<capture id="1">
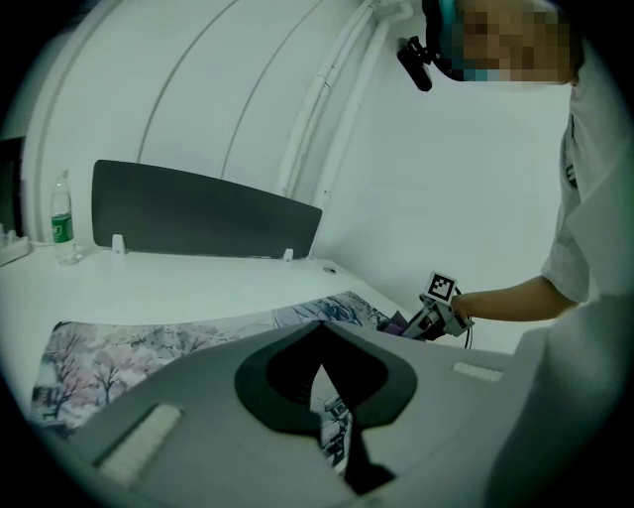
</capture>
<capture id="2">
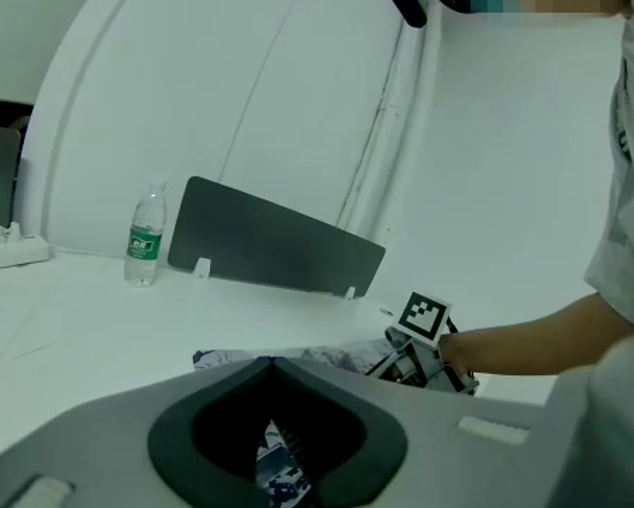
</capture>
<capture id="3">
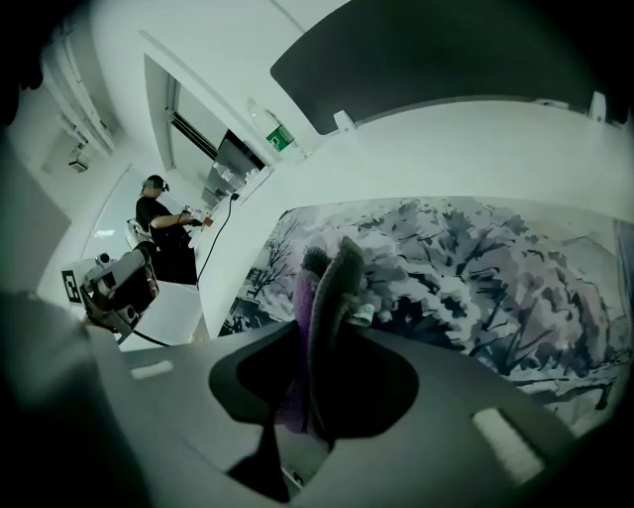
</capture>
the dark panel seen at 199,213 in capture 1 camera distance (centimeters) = 36
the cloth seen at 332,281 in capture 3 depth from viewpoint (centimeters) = 8
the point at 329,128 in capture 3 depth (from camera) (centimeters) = 35
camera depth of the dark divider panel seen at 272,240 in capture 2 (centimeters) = 59
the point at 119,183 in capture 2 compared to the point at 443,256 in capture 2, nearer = point at 119,183 in capture 2
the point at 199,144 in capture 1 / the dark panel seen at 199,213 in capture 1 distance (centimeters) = 25
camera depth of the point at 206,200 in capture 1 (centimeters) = 36
